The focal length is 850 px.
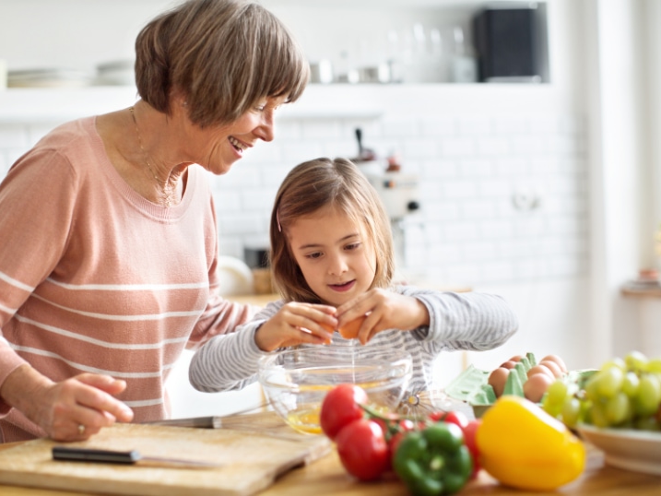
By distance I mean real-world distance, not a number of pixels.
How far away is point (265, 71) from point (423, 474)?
2.90 feet

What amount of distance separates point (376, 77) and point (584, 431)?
3247 millimetres

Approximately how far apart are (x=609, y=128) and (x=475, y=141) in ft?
2.40

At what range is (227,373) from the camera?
1754 millimetres

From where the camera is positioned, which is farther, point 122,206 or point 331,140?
point 331,140

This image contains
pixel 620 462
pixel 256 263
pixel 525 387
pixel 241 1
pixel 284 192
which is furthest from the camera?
pixel 256 263

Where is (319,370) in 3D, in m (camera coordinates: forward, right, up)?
(1.48, -0.02, -0.21)

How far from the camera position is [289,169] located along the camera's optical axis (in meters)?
4.08

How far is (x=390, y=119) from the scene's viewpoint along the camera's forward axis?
4.25 metres

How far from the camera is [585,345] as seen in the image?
4.67 meters

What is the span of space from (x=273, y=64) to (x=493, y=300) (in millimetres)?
660

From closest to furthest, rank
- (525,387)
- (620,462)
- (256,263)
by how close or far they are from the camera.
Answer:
(620,462) < (525,387) < (256,263)

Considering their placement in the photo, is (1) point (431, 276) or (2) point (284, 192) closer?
(2) point (284, 192)

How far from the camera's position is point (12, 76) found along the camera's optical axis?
3.65 metres

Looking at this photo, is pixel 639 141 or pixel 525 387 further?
pixel 639 141

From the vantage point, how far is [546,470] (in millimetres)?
1055

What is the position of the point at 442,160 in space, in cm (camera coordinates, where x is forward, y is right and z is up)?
(437, 57, 45)

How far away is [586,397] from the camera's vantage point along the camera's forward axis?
1.19m

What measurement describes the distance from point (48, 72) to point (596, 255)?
2.94 m

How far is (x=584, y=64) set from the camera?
15.1ft

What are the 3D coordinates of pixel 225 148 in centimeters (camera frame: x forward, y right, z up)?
(174, -22, 20)

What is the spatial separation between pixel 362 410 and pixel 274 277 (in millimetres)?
975

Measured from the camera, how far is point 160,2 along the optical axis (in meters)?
3.94
